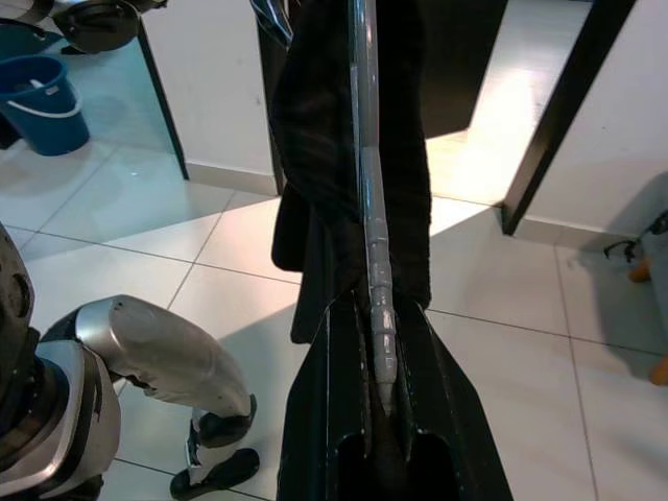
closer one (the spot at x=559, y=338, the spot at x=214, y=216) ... the spot at x=559, y=338
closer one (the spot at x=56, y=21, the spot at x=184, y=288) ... the spot at x=56, y=21
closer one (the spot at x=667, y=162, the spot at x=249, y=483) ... the spot at x=249, y=483
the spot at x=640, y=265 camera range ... 107.9 centimetres
